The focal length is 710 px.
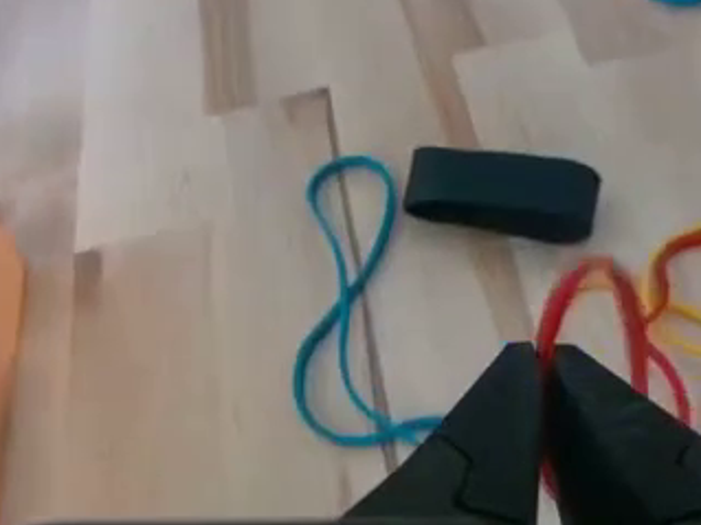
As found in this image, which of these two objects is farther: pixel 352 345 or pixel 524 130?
pixel 524 130

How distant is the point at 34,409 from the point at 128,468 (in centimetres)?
3.6

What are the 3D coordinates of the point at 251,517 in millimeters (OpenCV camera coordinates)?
(-24, 63, 184)

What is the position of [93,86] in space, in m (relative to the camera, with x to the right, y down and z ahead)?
(-0.091, -0.064, 0.277)

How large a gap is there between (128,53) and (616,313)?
0.667ft

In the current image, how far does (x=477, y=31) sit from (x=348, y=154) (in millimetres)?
67

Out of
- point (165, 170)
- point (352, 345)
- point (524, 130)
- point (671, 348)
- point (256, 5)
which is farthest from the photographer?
point (256, 5)

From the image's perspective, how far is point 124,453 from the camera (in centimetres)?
20.1

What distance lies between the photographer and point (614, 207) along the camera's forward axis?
201mm

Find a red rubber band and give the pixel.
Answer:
[638, 345]

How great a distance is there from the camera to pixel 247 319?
0.213 m

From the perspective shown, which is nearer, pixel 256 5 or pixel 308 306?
pixel 308 306

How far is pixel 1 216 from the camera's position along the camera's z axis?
0.833 ft

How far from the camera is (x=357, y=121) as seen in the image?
0.240 metres

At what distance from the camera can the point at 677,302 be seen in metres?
0.182

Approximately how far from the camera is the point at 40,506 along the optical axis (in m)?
0.200

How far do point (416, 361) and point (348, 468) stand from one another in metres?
0.033

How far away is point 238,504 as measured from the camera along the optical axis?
187mm
